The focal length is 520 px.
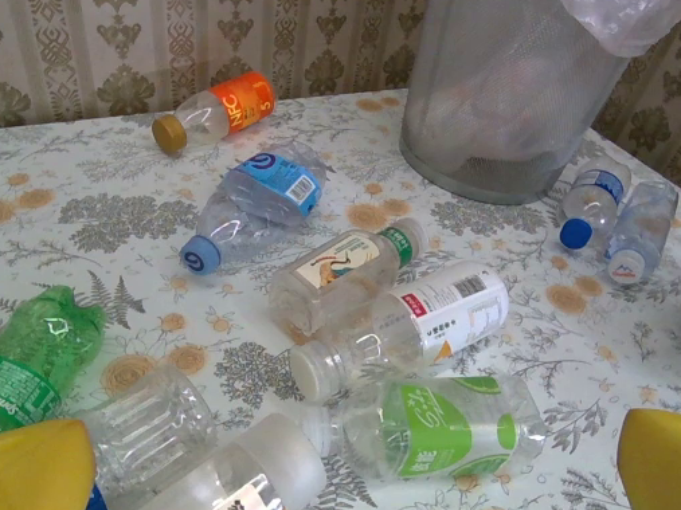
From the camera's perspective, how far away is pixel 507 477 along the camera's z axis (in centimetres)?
37.3

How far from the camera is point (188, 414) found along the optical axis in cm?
31.3

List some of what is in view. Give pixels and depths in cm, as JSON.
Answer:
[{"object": "table", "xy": [552, 329], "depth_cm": 48.9}, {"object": "bin", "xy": [512, 74], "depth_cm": 51.3}]

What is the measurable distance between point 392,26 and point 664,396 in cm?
60.9

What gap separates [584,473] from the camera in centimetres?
38.5

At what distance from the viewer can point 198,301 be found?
0.448 m

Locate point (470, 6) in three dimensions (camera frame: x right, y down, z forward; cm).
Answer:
(12.4, -23.8, 49.3)

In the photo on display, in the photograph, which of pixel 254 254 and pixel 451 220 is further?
pixel 451 220

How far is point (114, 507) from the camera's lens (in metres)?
0.299

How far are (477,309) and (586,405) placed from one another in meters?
0.128

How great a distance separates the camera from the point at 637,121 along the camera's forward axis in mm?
833

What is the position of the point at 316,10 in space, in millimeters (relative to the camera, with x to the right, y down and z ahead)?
(-33, -332, 702)

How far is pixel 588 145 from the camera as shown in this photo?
786mm

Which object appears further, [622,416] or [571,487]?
[622,416]

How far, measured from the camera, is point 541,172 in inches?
24.09

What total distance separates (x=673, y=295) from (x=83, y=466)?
0.610m

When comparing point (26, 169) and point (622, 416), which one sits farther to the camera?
point (26, 169)

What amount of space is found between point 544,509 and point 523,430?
6.8 centimetres
